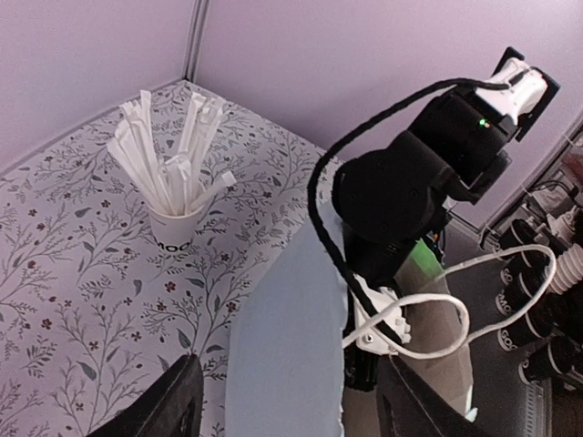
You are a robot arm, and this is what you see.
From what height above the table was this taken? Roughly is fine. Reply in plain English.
The lens's height over the table is 42 cm.
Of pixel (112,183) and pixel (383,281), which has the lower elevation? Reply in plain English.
Of pixel (112,183) and pixel (383,281), pixel (112,183) is lower.
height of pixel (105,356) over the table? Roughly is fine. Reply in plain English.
Relative to the table, the height of pixel (105,356) is 0 cm.
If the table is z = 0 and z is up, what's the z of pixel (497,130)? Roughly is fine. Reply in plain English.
Measured up from the table, pixel (497,130) is at 37 cm.
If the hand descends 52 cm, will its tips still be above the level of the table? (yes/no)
no
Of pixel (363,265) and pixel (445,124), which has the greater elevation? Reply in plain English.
The one that's higher is pixel (445,124).
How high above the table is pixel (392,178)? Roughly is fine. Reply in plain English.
Measured up from the table, pixel (392,178) is at 33 cm.
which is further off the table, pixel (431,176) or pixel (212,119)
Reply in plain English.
The one that's higher is pixel (431,176).
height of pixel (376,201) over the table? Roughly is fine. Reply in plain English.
Measured up from the table, pixel (376,201) is at 32 cm.
